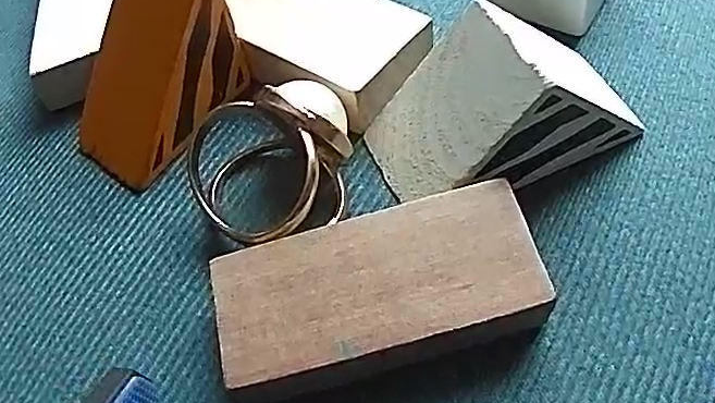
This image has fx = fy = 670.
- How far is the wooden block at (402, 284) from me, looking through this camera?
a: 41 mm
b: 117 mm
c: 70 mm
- b: 117 mm
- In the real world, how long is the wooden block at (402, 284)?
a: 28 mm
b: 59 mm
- b: 59 mm
